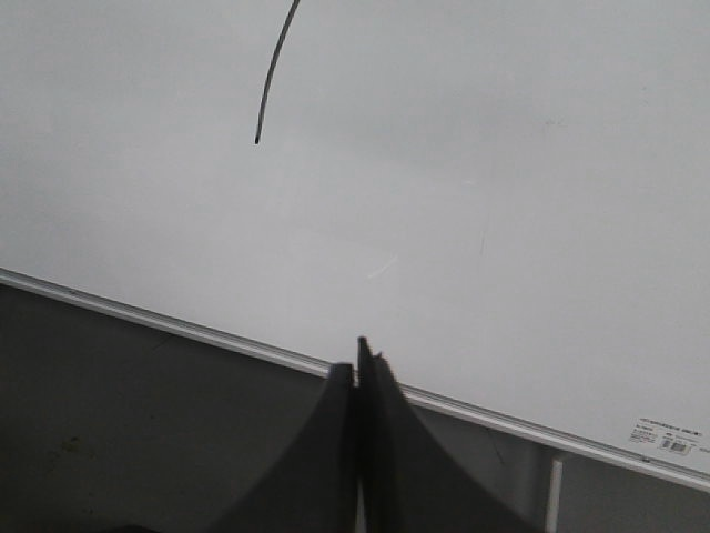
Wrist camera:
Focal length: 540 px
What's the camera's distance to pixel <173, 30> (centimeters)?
38.1 cm or so.

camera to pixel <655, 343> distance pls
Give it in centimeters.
40.4 cm.

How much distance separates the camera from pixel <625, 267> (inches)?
Its depth is about 15.0 in.

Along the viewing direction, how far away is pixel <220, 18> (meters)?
Close to 0.369 m.

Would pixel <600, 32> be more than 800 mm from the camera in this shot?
no

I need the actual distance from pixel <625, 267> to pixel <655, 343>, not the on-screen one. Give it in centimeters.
I'd say 7.0 cm.

